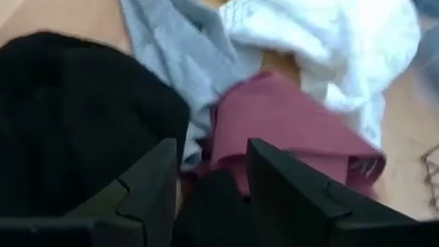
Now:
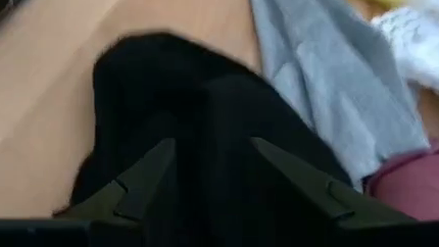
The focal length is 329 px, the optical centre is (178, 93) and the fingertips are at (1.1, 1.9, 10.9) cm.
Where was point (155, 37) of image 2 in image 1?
[37, 35]
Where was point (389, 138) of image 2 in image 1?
[220, 77]
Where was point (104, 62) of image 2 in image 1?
out of view
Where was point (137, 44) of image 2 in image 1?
[21, 42]
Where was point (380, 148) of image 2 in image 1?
[214, 85]
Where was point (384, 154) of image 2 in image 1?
[217, 89]
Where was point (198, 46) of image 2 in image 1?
[71, 36]
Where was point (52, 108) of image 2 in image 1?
out of view
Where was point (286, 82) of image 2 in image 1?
[149, 56]
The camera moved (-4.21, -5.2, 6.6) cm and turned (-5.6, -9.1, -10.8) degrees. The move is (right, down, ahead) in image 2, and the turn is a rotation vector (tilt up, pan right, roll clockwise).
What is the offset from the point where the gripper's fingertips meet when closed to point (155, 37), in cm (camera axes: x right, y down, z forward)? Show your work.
Same point in image 1: (37, 35)
Lens distortion: small
Without the rotation = (37, 35) rotated by (5.6, 9.1, 10.8) degrees = (108, -15)
Shift in y = -15 - 37 = -52 px
Pixels from centre = -15 - 93 = -108 px
Depth = (focal length * move down - pixels from centre * move ahead) / shift = (329 * (-5.2) - (-108) * 6.6) / (-52) = (-1710.8 - (-712.8)) / (-52) = -998 / (-52) = 19.2 cm
Right of the camera = (x - centre x) * depth / focal length = (155 - 178) * 19.2 / 329 = -1.3 cm
Down from the camera = (y - centre y) * depth / focal length = (37 - 93) * 19.2 / 329 = -3.3 cm
From the fingertips = (right, down, depth) - fingertips = (-1.3, -3.3, 19.2) - (1.1, 1.9, 10.9) = (-2.4, -5.2, 8.3) cm
Between the fingers? no
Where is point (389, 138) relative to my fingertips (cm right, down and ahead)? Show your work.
Same point in image 1: (220, 77)
Lens distortion: small
Without the rotation = (220, 77) rotated by (5.6, 9.1, 10.8) degrees = (281, 57)
Shift in x = 281 - 389 = -108 px
Pixels from centre = 281 - 178 = 103 px
Depth = (focal length * move right - pixels from centre * move ahead) / shift = (329 * (-4.21) - 103 * 6.6) / (-108) = (-1385.09 - 679.8) / (-108) = -2064.89 / (-108) = 19.1 cm
Right of the camera ~ 12.4 cm
Down from the camera ~ 2.7 cm
From the fingertips = (right, down, depth) - fingertips = (12.4, 2.7, 19.1) - (1.1, 1.9, 10.9) = (11.3, 0.8, 8.2) cm
Between the fingers? no
